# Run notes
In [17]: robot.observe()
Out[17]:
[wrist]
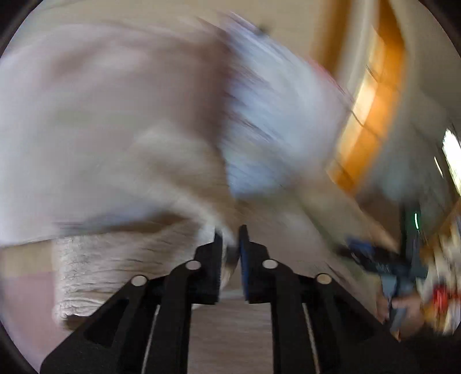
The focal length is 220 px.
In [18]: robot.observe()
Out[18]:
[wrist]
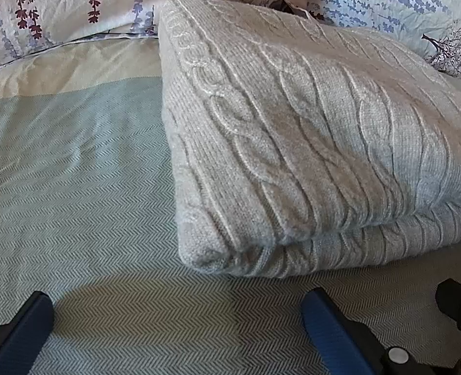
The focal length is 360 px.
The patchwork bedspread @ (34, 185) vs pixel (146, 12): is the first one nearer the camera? yes
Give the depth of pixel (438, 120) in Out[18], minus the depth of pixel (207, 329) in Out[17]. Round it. -7 cm
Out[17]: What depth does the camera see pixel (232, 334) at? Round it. 20 cm
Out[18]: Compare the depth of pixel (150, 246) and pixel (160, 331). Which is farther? pixel (150, 246)
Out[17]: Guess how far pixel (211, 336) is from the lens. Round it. 19 cm
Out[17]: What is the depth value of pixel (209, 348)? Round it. 18 cm
